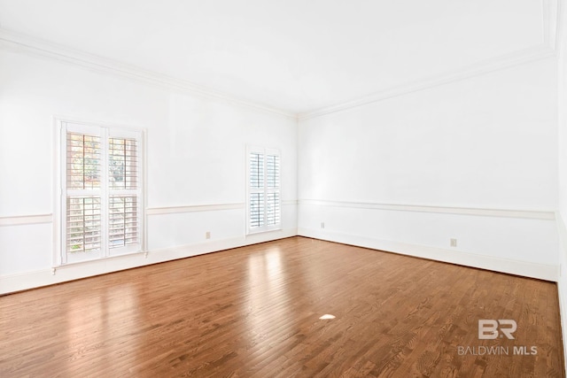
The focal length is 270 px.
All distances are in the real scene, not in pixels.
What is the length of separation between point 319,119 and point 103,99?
13.1ft

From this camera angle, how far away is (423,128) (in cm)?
438

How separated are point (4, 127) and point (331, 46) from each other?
387cm

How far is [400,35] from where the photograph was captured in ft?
9.94

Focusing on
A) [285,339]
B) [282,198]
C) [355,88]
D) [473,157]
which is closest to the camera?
[285,339]

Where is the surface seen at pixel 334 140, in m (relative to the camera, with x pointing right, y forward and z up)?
(1.08, 5.64, 1.03)

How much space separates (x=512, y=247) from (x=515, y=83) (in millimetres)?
2169

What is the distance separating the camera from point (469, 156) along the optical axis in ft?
12.8

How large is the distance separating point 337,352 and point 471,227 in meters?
3.13

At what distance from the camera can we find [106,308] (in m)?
2.63

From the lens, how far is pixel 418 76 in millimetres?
4145

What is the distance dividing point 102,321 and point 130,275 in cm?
130

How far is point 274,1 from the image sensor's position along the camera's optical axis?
96.9 inches

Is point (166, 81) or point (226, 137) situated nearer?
point (166, 81)

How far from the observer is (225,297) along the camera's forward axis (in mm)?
2863

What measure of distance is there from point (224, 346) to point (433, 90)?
4.53m

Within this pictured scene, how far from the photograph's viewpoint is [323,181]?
587cm

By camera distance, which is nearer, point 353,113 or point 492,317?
point 492,317

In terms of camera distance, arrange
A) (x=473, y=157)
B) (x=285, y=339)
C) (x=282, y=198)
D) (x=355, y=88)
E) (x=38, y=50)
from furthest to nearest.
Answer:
(x=282, y=198) > (x=355, y=88) > (x=473, y=157) > (x=38, y=50) > (x=285, y=339)

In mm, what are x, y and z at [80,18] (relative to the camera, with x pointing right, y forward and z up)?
(-2086, 2740, 1754)

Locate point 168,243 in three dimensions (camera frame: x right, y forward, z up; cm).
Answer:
(-184, 429, -87)

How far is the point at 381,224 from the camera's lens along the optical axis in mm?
4906

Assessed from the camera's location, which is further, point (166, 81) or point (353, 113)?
point (353, 113)
